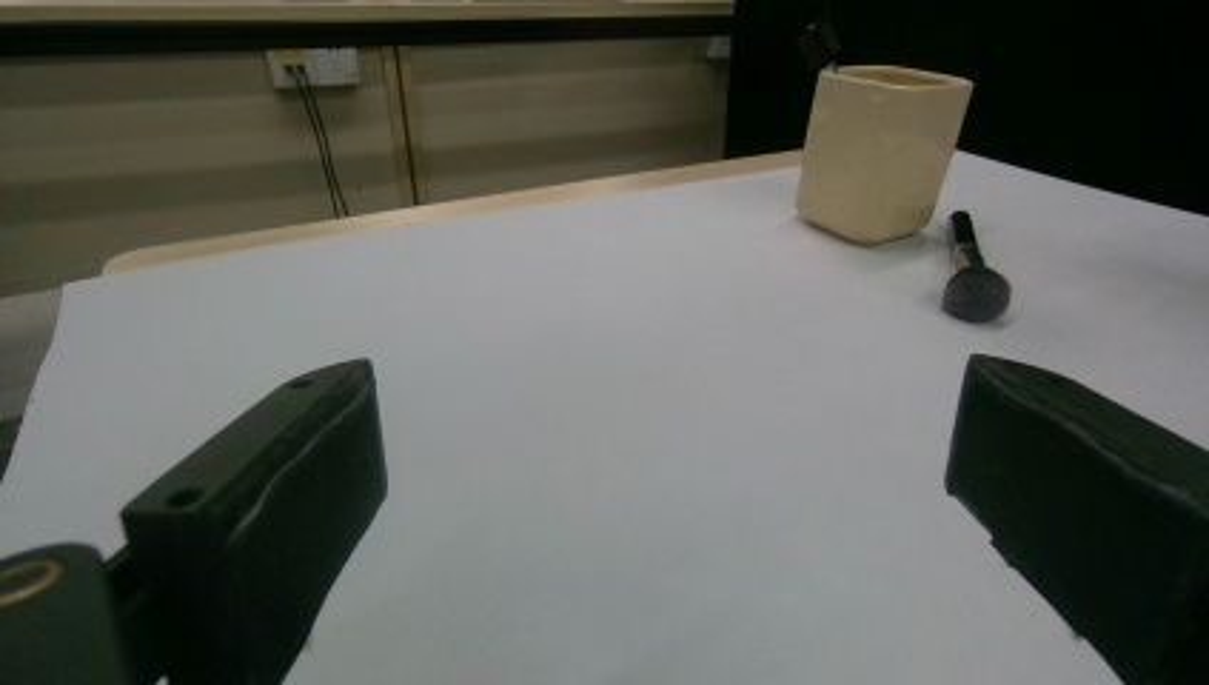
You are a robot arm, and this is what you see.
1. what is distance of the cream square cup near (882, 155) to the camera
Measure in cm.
40.2
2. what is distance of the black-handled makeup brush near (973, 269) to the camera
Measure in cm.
35.1
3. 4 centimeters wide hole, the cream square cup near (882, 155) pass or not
no
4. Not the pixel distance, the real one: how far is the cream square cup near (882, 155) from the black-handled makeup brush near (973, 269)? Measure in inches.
3.9
